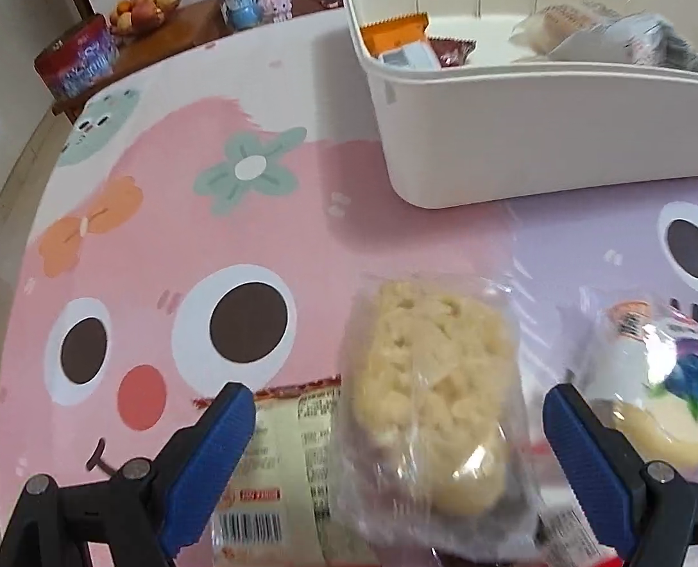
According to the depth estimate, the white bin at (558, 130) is 142 mm from the camera.
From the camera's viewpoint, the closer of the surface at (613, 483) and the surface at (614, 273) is the surface at (613, 483).
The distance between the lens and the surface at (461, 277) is 177 mm.
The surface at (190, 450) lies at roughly 80 mm from the camera.
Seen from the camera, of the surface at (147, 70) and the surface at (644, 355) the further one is the surface at (147, 70).
